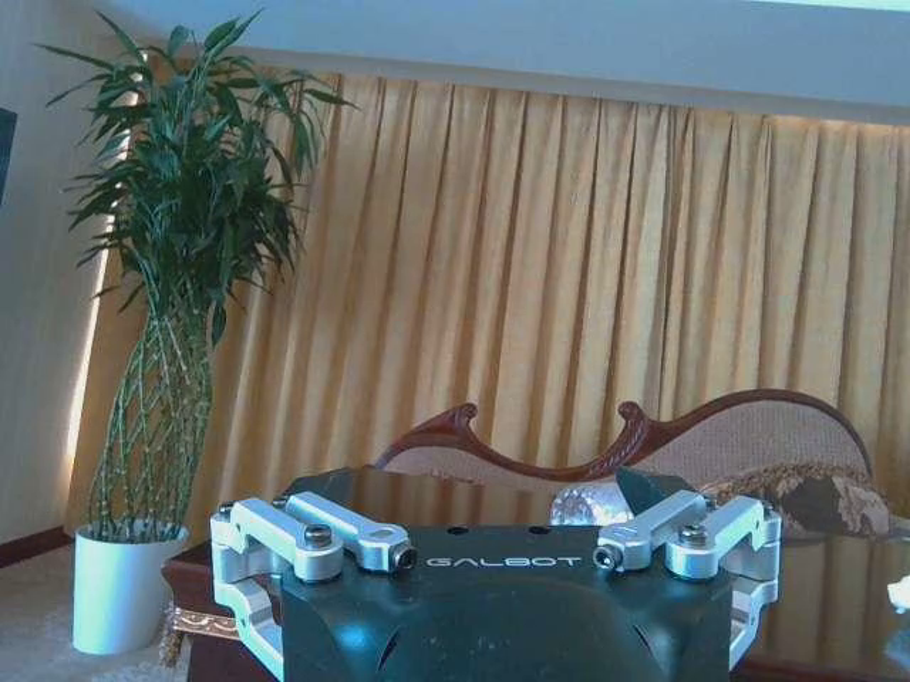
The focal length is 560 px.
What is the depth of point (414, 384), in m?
2.503
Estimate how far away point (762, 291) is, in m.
2.440
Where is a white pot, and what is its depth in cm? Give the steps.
Position in the image: (118, 583)
Edges: (128, 649), (131, 544)
Apparent size = √((131 − 128)² + (649 − 544)²) = 105 px
Actual size ≈ 33.3 cm
Distance from the camera = focal length × actual size ÷ apparent size = 560 × 33.3 ÷ 105 = 177.6 cm
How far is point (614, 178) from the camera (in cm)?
248.8
